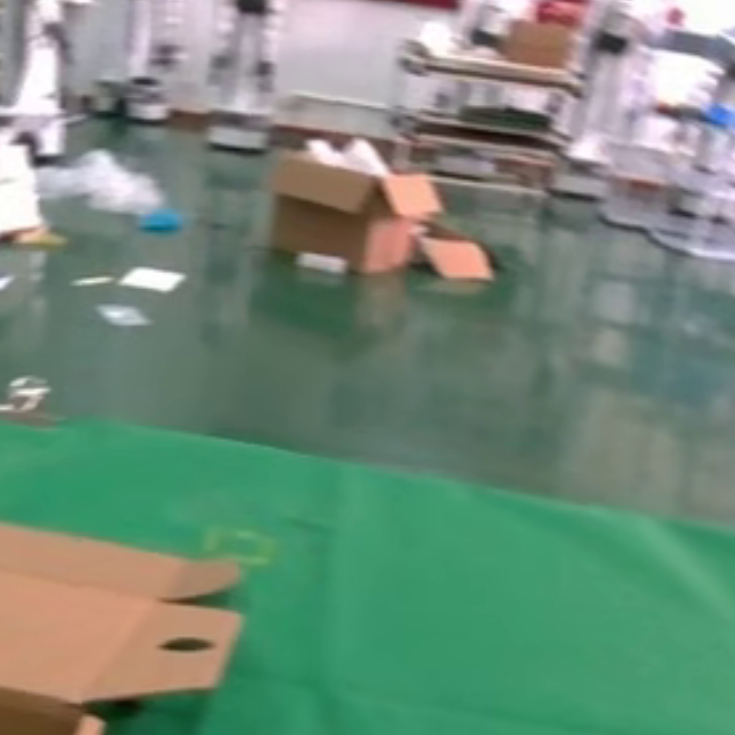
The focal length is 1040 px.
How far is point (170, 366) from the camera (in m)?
3.117
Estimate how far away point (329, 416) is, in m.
2.944
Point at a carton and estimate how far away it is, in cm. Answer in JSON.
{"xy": [352, 215], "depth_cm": 416.8}
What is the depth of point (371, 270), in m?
4.256
